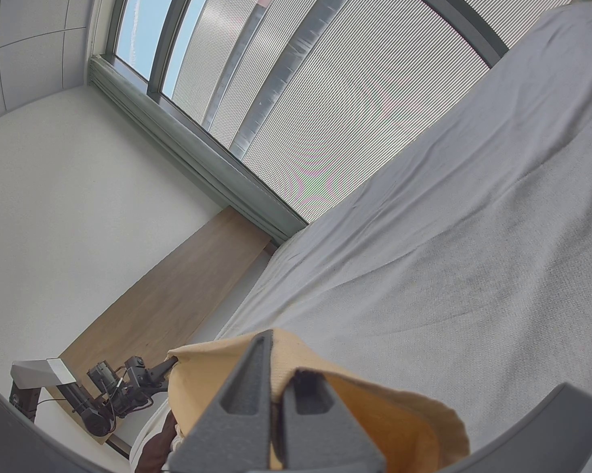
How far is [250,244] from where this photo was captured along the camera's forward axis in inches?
53.41

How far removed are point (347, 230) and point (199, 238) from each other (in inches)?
35.56

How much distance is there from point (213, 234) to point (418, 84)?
1357 millimetres

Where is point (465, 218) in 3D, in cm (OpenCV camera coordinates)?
(25.9, -2.4, 27.2)

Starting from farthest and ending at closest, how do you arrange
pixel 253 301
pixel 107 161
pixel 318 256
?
pixel 107 161
pixel 253 301
pixel 318 256

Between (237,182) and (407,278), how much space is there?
45.77 inches

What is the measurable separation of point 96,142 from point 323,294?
5.986 ft

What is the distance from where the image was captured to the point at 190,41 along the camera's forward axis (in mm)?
918

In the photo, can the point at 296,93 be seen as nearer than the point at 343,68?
No

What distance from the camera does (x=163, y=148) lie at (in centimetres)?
132.1

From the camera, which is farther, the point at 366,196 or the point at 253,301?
the point at 253,301

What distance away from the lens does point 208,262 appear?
1.14 m

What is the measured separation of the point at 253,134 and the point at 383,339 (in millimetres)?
1253

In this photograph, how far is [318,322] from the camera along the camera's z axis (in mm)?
408

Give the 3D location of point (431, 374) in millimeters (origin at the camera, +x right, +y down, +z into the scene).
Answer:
(135, 135, 167)

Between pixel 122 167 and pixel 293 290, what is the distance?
1430mm

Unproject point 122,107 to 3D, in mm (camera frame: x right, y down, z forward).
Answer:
(-1392, -1039, 1168)

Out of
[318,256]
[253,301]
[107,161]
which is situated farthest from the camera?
[107,161]

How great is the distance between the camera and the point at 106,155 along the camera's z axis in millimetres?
1066

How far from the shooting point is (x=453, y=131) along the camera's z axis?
48.7cm

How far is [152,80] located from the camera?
1.12 m

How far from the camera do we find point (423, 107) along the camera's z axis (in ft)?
2.53
